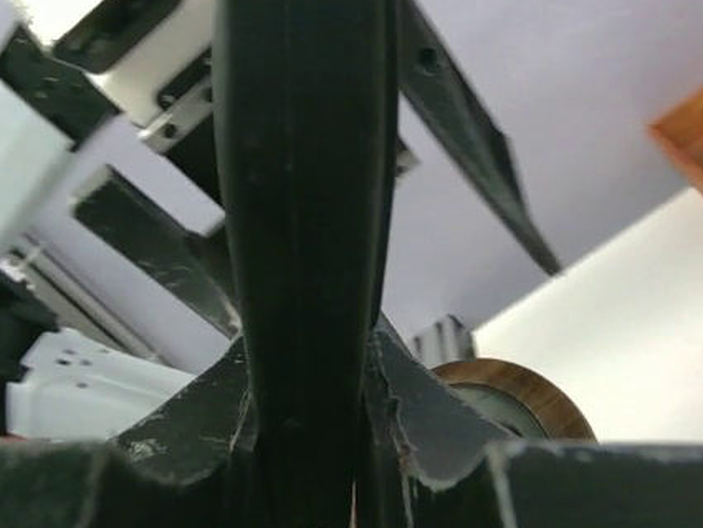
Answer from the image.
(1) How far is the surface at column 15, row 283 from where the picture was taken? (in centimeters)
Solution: ~48.9 cm.
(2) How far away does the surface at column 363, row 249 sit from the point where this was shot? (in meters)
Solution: ~0.071 m.
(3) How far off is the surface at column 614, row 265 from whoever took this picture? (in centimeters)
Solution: ~65.1 cm.
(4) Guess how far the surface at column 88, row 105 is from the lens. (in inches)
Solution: ~13.2 in.
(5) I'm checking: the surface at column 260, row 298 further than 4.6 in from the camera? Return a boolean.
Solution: False
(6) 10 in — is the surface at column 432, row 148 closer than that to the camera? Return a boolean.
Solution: False
